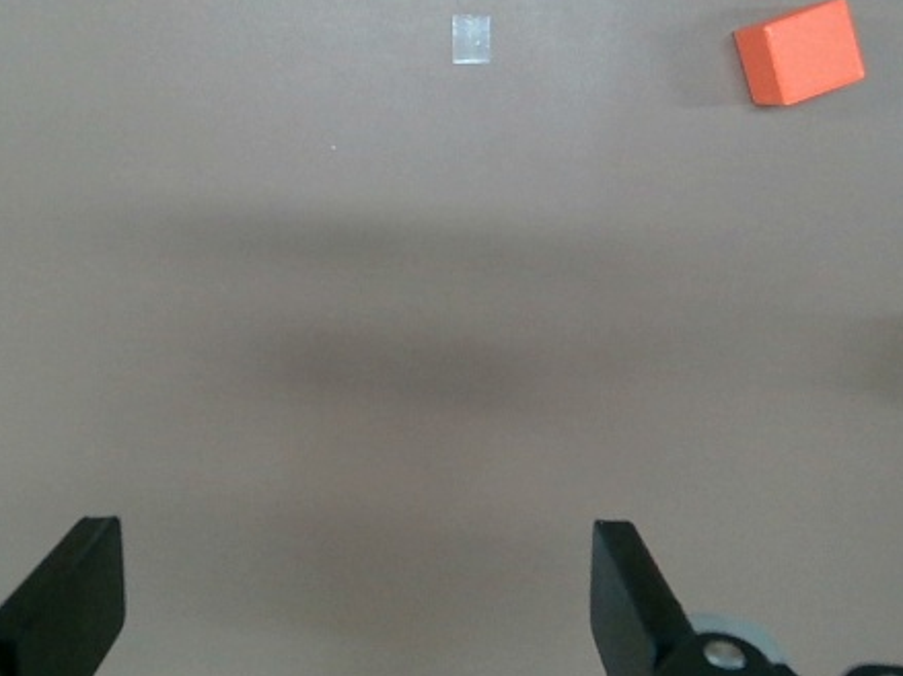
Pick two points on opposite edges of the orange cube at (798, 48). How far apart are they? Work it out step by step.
Real size ≈ 5.3 cm
Edges: (786, 12), (815, 98)
Apparent size = √((815 − 786)² + (98 − 12)²) = 91 px
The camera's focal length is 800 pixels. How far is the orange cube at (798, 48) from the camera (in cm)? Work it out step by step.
Depth = focal length × real size / apparent size = 800 × 5.3 / 91 = 46.6 cm
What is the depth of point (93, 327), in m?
0.55
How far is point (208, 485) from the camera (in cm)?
57.1
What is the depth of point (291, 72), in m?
0.51
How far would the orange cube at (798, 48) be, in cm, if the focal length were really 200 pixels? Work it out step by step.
Depth = focal length × real size / apparent size = 200 × 5.3 / 91 = 11.6 cm
